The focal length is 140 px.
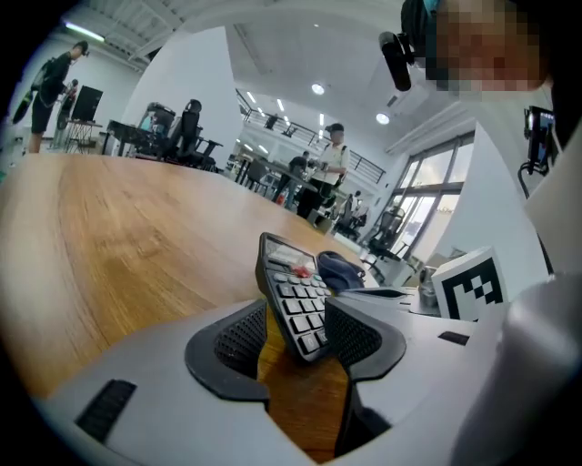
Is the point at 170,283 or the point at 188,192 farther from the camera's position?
the point at 188,192

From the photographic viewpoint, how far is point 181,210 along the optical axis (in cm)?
22.6

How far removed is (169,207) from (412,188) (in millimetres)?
5552

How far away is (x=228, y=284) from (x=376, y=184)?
21.895ft

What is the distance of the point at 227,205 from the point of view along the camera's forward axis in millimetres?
397

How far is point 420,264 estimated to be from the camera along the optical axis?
243.4cm

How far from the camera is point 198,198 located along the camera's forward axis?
0.321 m

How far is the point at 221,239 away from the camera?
0.221m

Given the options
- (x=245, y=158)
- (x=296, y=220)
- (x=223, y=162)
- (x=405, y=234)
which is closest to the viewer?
(x=296, y=220)

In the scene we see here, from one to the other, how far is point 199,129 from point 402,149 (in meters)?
6.877

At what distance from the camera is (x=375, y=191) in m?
5.357

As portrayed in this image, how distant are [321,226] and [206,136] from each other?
4.097 meters

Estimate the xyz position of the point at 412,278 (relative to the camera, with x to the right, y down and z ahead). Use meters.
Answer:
(2.095, 0.822, 1.949)

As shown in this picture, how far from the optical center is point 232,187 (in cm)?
68.5

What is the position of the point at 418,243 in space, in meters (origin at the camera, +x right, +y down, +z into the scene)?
(3.065, 0.285, 2.726)

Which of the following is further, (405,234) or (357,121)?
(357,121)

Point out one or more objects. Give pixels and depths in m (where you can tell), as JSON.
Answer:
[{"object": "calculator", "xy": [292, 296]}, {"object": "cloth", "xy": [338, 268], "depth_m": 0.246}]

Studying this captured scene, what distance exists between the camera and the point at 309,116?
5.198 metres
